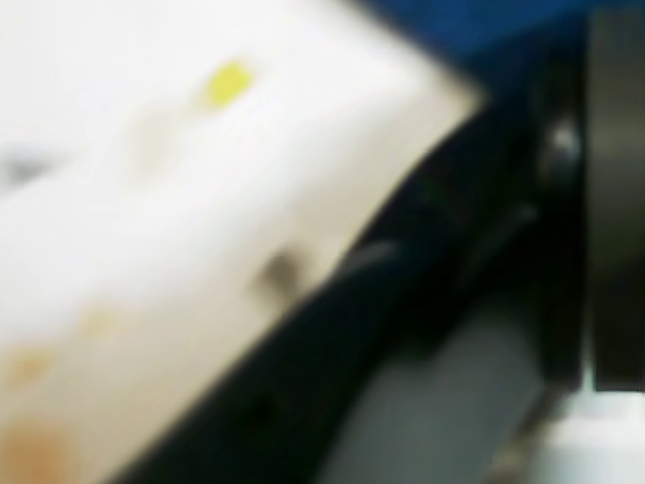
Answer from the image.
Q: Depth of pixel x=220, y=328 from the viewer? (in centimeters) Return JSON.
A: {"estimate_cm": 12.6}
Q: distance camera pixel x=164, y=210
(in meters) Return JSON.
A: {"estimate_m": 0.127}
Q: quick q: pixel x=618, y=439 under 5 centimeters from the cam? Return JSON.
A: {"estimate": false}
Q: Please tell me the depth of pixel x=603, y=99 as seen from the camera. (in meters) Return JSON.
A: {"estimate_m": 0.092}
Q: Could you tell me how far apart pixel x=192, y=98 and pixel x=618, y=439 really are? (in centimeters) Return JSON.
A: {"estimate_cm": 7.2}
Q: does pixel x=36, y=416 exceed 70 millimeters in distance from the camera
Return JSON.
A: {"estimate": true}
